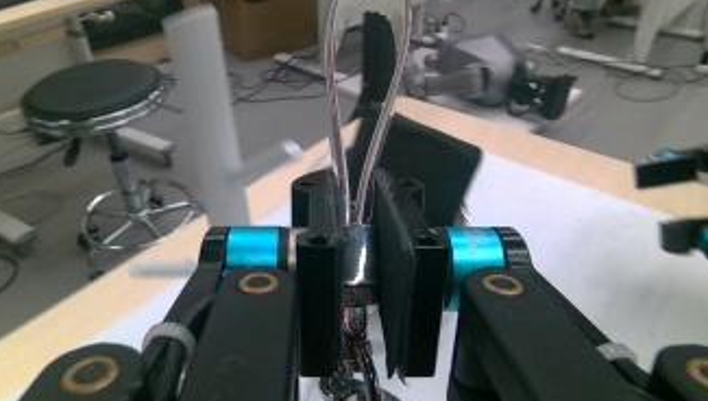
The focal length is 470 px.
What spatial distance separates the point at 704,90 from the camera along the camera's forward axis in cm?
233.5

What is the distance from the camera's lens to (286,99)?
7.371ft

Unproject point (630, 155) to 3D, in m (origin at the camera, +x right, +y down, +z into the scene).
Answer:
(1.032, -0.167, 1.867)

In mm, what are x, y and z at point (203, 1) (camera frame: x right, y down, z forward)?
(-838, -1109, 2573)

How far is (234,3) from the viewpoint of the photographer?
2486 mm

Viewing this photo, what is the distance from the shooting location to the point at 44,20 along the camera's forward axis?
120.2cm

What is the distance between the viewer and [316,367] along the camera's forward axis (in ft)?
0.284

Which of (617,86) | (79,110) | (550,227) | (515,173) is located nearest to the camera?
(550,227)

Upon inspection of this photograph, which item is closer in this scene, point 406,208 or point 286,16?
point 406,208

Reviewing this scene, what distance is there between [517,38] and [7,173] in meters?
2.623

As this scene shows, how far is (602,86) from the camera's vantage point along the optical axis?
2.364 meters

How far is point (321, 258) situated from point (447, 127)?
2.004 feet

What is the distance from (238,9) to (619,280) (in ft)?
8.105

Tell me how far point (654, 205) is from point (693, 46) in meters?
2.773

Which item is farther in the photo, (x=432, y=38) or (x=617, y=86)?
(x=432, y=38)

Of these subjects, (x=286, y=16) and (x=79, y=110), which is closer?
(x=79, y=110)

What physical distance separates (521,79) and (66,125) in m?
1.715

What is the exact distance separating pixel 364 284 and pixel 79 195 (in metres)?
1.752

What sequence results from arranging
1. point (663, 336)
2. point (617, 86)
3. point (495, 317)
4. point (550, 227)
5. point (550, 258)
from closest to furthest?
point (495, 317)
point (663, 336)
point (550, 258)
point (550, 227)
point (617, 86)

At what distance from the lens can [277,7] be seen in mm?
2605

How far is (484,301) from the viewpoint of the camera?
0.072 meters

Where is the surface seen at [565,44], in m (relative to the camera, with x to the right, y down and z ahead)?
(1.145, -0.850, 2.695)

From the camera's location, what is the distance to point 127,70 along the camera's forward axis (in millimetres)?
1107
